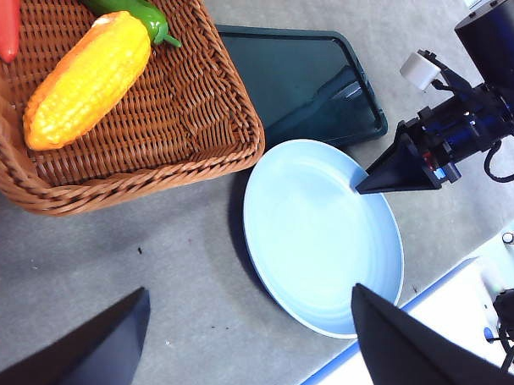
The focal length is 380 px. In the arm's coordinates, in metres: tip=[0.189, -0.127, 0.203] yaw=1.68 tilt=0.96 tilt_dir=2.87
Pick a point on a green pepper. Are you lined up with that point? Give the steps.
Green pepper: at (138, 13)
Spot straight below the gripper: (126, 362)
Gap right in the image ≈ -0.045 m (measured in the arm's xy plane; from this camera angle, the point appears right of the landing spot)
Gap up in the image ≈ 0.259 m
Image right, in the arm's axes = (cos(yaw), sin(yaw)) = (cos(1.68), sin(1.68)) = (-0.109, 0.994)
Image up, in the arm's axes = (-sin(yaw), cos(yaw)) = (-0.994, -0.109)
Move = gap right · image right + gap up · image up = -0.045 · (-0.109, 0.994) + 0.259 · (-0.994, -0.109) = (-0.253, -0.073) m
New position = tip + move = (0.189, -0.127) + (-0.253, -0.073) = (-0.064, -0.200) m
Distance to move = √((-0.253)² + (-0.073)²) = 0.263 m
Lined up (within 0.02 m)? 0.263 ≥ 0.02, so no
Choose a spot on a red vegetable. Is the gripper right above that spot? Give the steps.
Red vegetable: at (0, 25)
Spot straight below the gripper: (126, 362)
Gap right in the image ≈ -0.132 m
Gap up in the image ≈ 0.208 m
Image right, in the arm's axes = (cos(yaw), sin(yaw)) = (cos(1.68), sin(1.68)) = (-0.109, 0.994)
Image up, in the arm's axes = (-sin(yaw), cos(yaw)) = (-0.994, -0.109)
Move = gap right · image right + gap up · image up = -0.132 · (-0.109, 0.994) + 0.208 · (-0.994, -0.109) = (-0.192, -0.154) m
New position = tip + move = (0.189, -0.127) + (-0.192, -0.154) = (-0.003, -0.281) m
Distance to move = √((-0.192)² + (-0.154)²) = 0.246 m
Lined up (within 0.02 m)? 0.246 ≥ 0.02, so no
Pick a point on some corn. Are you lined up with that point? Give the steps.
Corn: at (87, 80)
Spot straight below the gripper: (126, 362)
Gap right in the image ≈ -0.068 m
Gap up in the image ≈ 0.168 m
Image right, in the arm's axes = (cos(yaw), sin(yaw)) = (cos(1.68), sin(1.68)) = (-0.109, 0.994)
Image up, in the arm's axes = (-sin(yaw), cos(yaw)) = (-0.994, -0.109)
Move = gap right · image right + gap up · image up = -0.068 · (-0.109, 0.994) + 0.168 · (-0.994, -0.109) = (-0.160, -0.086) m
New position = tip + move = (0.189, -0.127) + (-0.160, -0.086) = (0.029, -0.213) m
Distance to move = √((-0.160)² + (-0.086)²) = 0.182 m
Lined up (within 0.02 m)? 0.182 ≥ 0.02, so no
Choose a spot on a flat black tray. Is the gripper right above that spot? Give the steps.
Flat black tray: at (306, 80)
Spot straight below the gripper: (126, 362)
Gap right in the image ≈ 0.163 m
Gap up in the image ≈ 0.331 m
Image right, in the arm's axes = (cos(yaw), sin(yaw)) = (cos(1.68), sin(1.68)) = (-0.109, 0.994)
Image up, in the arm's axes = (-sin(yaw), cos(yaw)) = (-0.994, -0.109)
Move = gap right · image right + gap up · image up = 0.163 · (-0.109, 0.994) + 0.331 · (-0.994, -0.109) = (-0.347, 0.126) m
New position = tip + move = (0.189, -0.127) + (-0.347, 0.126) = (-0.158, -0.001) m
Distance to move = √((-0.347)² + 0.126²) = 0.369 m
Lined up (within 0.02 m)? 0.369 ≥ 0.02, so no
